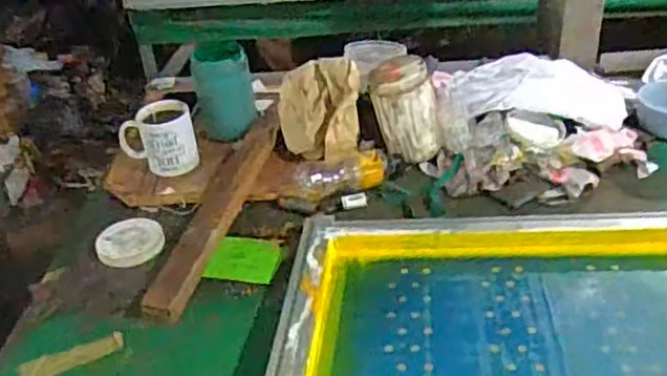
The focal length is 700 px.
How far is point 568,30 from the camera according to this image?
4.435ft

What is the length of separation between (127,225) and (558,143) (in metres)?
0.679

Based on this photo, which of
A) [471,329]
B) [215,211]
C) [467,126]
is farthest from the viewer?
[467,126]

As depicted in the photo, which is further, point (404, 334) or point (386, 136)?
point (386, 136)

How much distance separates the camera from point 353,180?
107.2cm

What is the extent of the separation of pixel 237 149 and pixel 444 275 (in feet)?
1.367

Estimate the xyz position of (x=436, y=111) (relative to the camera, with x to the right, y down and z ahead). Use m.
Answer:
(0.165, -0.122, 1.124)

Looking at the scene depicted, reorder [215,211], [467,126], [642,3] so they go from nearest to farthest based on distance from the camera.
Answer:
1. [215,211]
2. [467,126]
3. [642,3]

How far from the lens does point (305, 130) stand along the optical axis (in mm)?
1122

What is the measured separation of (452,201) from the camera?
106.5 cm

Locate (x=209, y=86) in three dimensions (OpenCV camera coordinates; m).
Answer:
(-0.207, -0.169, 1.173)

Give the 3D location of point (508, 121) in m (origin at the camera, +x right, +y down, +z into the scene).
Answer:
(0.284, -0.108, 1.143)

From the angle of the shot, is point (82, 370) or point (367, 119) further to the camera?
point (367, 119)

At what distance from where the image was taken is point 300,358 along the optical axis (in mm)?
745

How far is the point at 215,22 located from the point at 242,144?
0.892 metres

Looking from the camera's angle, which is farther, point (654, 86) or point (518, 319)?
point (654, 86)

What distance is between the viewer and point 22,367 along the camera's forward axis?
2.688ft

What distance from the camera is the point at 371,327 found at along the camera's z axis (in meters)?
0.806

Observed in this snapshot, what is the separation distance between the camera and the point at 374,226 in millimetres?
953

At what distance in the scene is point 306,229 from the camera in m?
0.963

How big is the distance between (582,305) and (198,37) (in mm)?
1412

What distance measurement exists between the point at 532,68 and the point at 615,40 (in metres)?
1.119

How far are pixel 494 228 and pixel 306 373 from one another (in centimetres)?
33.2
